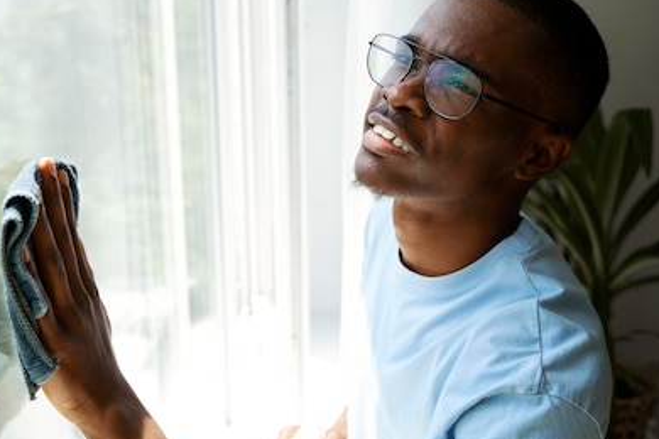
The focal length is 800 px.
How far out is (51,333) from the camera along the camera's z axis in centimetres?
59

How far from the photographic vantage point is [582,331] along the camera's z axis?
83cm

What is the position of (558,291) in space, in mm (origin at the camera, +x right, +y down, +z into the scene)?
(243, 76, 883)

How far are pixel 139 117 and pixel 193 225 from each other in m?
0.35

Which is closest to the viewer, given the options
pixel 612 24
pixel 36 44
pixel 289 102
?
pixel 36 44

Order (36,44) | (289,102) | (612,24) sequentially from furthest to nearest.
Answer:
(612,24)
(289,102)
(36,44)

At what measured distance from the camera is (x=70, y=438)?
882 millimetres

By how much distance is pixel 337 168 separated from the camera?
6.22ft

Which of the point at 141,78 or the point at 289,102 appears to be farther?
the point at 289,102

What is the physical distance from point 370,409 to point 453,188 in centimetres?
34

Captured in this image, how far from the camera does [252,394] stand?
169cm

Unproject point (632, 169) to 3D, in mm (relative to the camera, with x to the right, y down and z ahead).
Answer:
(660, -110, 1819)

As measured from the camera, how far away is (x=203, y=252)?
146 centimetres

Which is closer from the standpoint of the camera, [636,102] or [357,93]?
[357,93]

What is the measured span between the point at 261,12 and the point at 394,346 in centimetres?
88

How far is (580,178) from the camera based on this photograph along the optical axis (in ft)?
5.95

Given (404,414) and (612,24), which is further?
(612,24)

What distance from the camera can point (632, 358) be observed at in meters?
2.42

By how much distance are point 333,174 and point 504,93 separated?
0.99 metres

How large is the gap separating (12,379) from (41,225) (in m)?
0.23

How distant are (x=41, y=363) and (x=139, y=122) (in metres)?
0.56

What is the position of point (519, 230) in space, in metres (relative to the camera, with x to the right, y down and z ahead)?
(0.23, 0.01, 1.00)

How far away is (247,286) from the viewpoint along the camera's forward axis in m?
1.75
